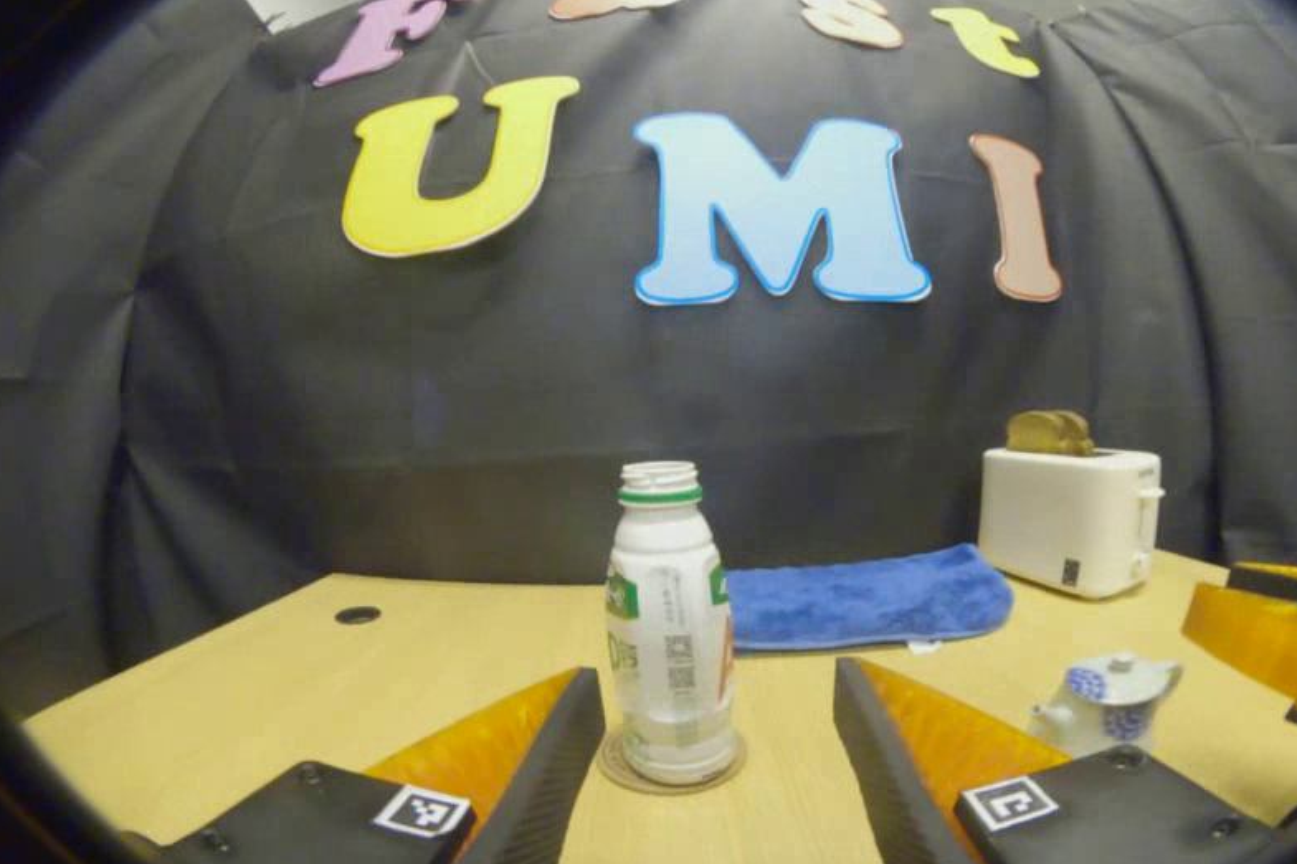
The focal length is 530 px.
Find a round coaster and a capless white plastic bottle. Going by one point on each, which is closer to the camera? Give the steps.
Round coaster: at (617, 769), depth ≈ 25.9 cm
Capless white plastic bottle: at (669, 603), depth ≈ 23.1 cm
Compare the depths: 23.1 < 25.9
Closer to the camera: capless white plastic bottle
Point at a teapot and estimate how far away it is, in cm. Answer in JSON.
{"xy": [1094, 716], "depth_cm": 17.4}
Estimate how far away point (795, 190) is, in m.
0.602
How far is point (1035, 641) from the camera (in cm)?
37.6
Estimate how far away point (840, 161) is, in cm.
60.5
